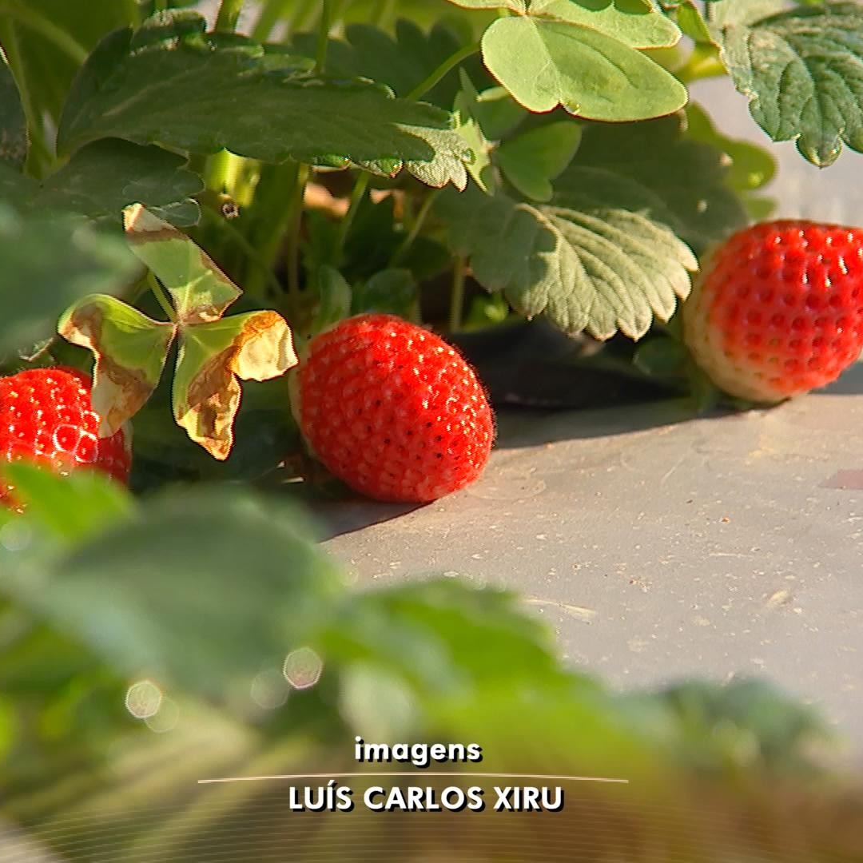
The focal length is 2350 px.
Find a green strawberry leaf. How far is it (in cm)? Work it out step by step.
Pixel: (247, 105)
Edges: (78, 77), (462, 145)
Apparent size = sqrt((462 - 78)**2 + (145 - 77)**2) = 390 px
True size ~ 6.1 cm
Distance from the camera = focal length * true size / apparent size = 2350 * 6.1 / 390 = 36.8 cm
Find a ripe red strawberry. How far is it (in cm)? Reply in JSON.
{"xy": [789, 306], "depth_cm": 41.0}
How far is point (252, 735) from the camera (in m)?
0.219
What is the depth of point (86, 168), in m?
0.369
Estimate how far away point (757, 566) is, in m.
0.354
